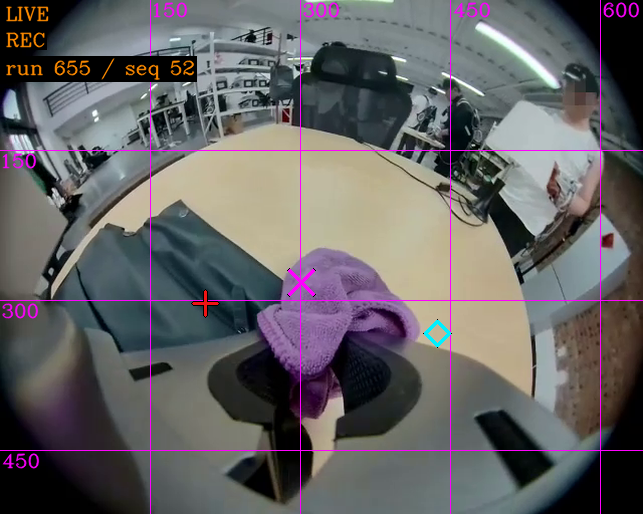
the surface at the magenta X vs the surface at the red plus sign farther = surface at the red plus sign
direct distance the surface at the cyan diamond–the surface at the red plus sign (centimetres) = 24.5
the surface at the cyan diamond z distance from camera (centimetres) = 13.5
